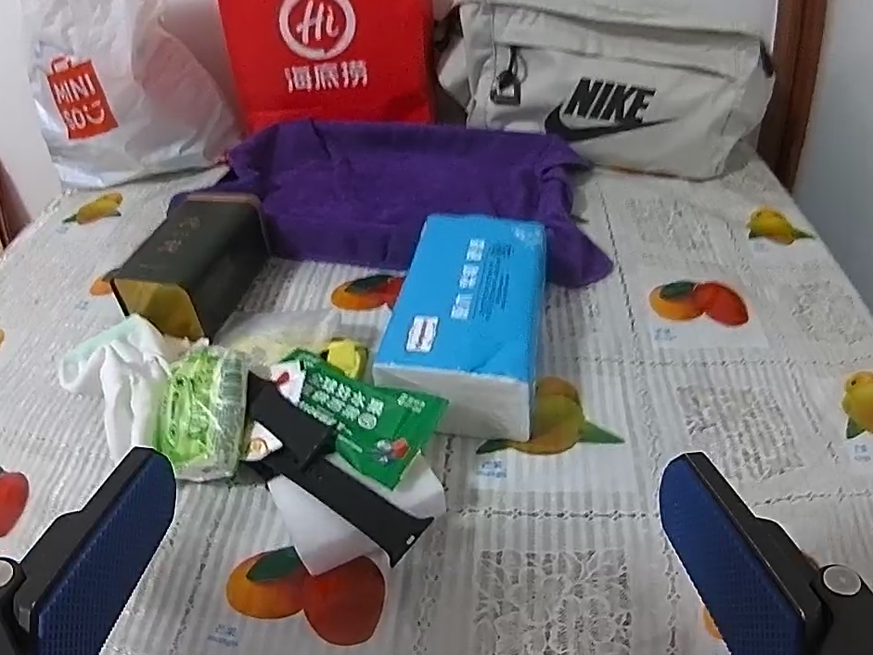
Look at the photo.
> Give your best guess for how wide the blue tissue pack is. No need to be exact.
89 mm.
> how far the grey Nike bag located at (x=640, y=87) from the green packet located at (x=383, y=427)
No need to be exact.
441 mm.
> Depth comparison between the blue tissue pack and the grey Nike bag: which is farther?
The grey Nike bag.
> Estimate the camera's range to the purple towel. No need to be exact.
570 mm.
